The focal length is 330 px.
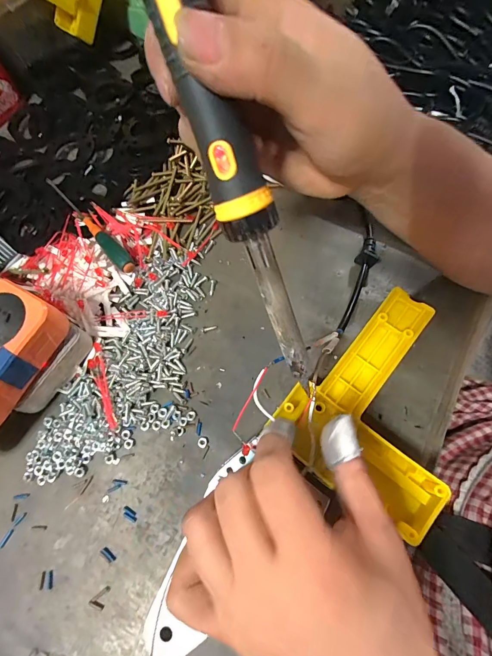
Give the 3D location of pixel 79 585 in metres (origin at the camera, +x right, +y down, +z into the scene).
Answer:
(-0.112, 0.172, 0.220)

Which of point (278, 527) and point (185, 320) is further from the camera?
point (185, 320)

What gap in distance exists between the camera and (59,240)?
12.48 inches

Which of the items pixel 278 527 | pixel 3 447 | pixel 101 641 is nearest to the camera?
pixel 278 527

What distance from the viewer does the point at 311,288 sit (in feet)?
0.98

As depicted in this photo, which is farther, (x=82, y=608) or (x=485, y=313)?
(x=485, y=313)

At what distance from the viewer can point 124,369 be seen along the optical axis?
27.0cm

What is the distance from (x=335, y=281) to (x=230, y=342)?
0.11m

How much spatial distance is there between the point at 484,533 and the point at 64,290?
0.39 metres

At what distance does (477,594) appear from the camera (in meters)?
0.22

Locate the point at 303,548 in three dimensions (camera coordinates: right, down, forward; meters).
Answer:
(0.021, 0.082, 0.122)

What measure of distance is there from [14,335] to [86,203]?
0.17 m

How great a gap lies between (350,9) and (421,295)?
0.37 metres

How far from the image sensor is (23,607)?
21.7 cm

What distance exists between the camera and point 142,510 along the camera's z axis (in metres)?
0.24

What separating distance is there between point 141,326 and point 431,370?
9.59 inches

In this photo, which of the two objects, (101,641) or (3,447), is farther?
(3,447)

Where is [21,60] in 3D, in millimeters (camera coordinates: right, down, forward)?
(-273, -325, 401)

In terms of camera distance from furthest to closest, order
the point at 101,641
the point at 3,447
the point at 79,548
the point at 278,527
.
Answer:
the point at 3,447 > the point at 79,548 > the point at 101,641 > the point at 278,527

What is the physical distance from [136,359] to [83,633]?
0.592 ft

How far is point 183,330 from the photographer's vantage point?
0.29 metres

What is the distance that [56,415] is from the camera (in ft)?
0.86

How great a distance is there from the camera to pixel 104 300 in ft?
0.98
